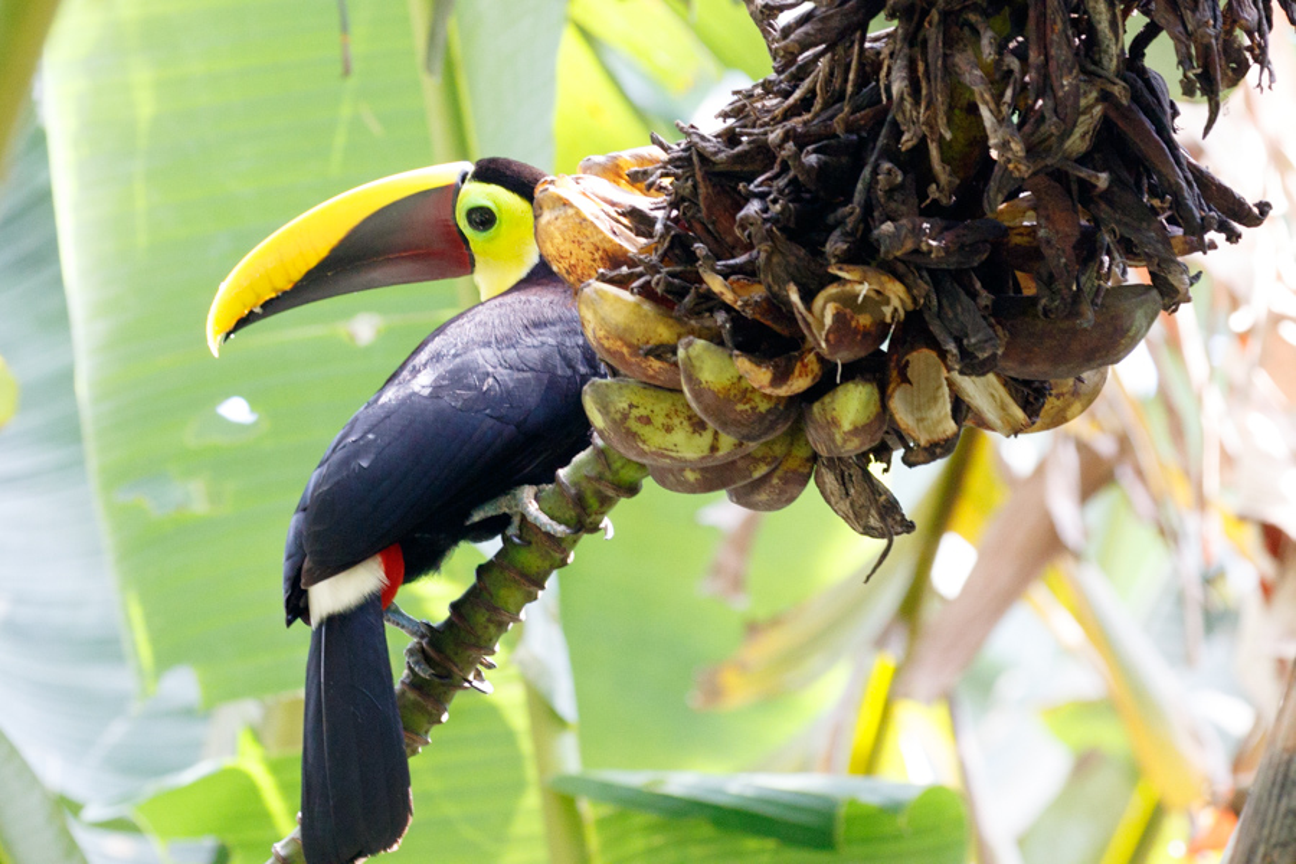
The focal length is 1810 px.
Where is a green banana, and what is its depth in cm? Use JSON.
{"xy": [655, 425], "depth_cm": 108.6}
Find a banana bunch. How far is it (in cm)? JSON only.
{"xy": [812, 367], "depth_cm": 103.9}
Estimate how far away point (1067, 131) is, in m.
0.942
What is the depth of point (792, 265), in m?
0.999
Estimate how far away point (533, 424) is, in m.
1.456
